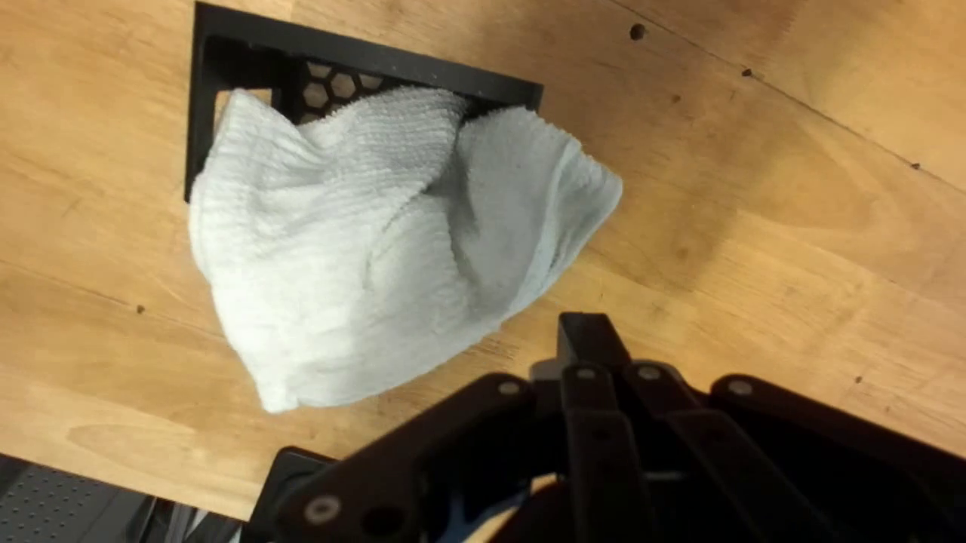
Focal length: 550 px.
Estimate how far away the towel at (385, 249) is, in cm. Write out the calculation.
True size ≈ 15.5 cm
Edge pixels: (193, 252), (582, 246)
Size in the image = sqrt((582 - 193)^2 + (252 - 246)^2) = 389 px
Distance = focal length * true size / size in the image = 550 * 15.5 / 389 = 21.9 cm
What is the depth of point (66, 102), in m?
0.329
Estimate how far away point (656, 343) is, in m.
0.414
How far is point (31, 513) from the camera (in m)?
0.947
